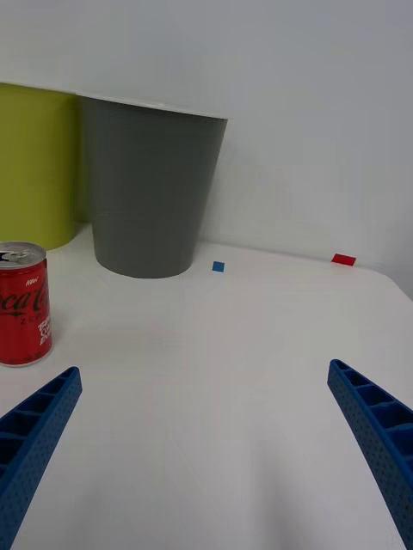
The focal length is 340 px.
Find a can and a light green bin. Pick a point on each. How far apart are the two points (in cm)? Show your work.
Can: pixel (24, 305), depth ≈ 27.8 cm
Light green bin: pixel (35, 163), depth ≈ 44.9 cm
Gap in the image plane ≈ 19.2 cm
Depth gap = 44.9 - 27.8 = 17.1 cm
Straight-line distance = √(gap in the image plane² + depth gap²) = √(19.2² + 17.1²) = 25.7 cm
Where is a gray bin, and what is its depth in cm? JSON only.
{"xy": [145, 198], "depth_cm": 43.1}
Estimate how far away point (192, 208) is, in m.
0.47
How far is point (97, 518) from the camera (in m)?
0.21
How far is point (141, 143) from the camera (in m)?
0.39
